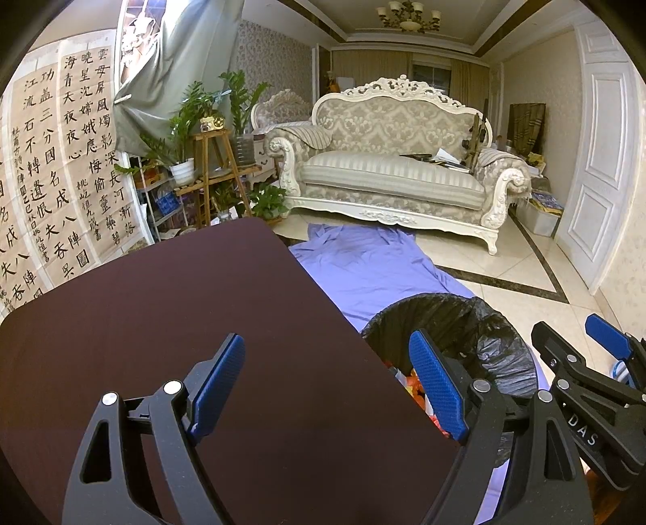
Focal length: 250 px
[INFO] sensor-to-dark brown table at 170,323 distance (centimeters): 23.4
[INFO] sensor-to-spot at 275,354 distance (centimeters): 21.1
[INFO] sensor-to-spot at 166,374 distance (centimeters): 18.2
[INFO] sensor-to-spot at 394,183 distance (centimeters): 145.1
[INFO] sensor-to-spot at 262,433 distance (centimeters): 15.0
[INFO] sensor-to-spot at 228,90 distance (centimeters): 99.9
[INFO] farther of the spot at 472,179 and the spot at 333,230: spot at 333,230
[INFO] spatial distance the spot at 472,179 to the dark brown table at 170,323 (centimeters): 167.0
